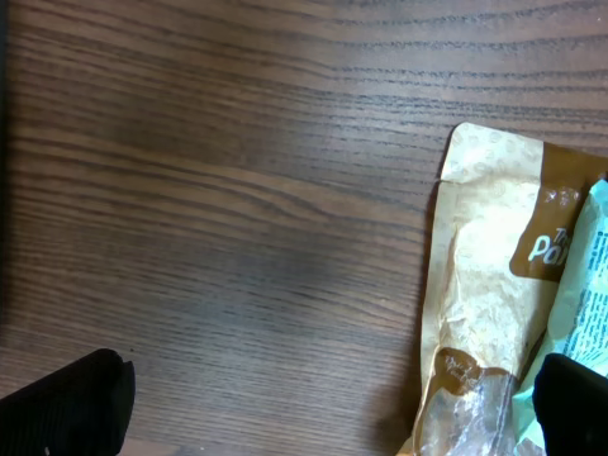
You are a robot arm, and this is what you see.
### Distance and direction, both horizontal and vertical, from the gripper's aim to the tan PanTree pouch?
Right: 9 cm, then up: 1 cm

